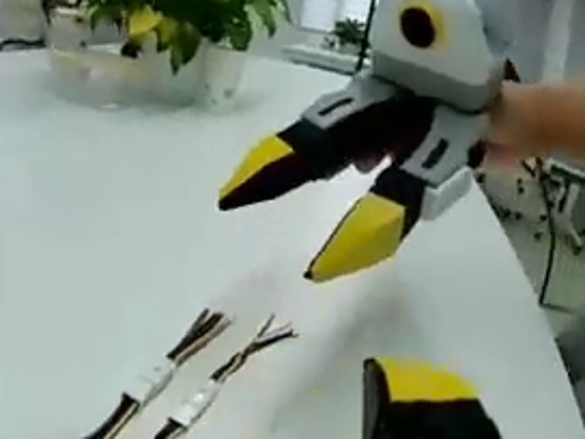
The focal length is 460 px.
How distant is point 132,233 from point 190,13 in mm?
473

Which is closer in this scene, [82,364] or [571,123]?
[82,364]

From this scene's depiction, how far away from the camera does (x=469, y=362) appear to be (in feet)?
0.95

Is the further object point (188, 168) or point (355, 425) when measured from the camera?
point (188, 168)

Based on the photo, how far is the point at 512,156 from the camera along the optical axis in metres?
0.28

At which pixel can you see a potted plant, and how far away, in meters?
(168, 11), 0.645 meters

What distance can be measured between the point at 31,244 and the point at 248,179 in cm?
18.8

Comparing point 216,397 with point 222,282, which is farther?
point 222,282

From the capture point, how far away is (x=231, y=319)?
0.929ft

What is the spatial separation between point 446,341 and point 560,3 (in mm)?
5667

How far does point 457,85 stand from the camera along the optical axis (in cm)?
22.8

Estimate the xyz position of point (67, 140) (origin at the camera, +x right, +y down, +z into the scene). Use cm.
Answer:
(-27.2, -9.2, 49.6)

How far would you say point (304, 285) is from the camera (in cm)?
33.9

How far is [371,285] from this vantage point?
36.0cm

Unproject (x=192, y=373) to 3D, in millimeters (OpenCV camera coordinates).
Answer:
(-50, 84, 232)

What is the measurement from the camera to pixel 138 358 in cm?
22.9

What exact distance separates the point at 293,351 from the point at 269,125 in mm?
550

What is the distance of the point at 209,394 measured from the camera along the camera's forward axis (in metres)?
0.22
